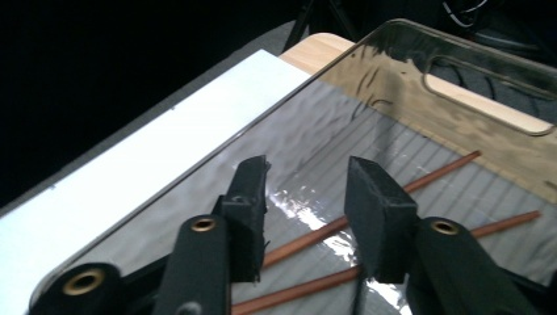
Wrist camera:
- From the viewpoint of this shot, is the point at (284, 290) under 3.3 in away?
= no
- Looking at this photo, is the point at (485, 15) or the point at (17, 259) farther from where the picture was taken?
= point at (485, 15)
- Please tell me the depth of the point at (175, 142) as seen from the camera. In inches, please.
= 10.4
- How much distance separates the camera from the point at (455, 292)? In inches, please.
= 1.9
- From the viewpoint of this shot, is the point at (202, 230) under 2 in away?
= no
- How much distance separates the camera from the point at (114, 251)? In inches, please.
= 5.5
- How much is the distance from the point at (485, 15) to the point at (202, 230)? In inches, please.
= 61.7
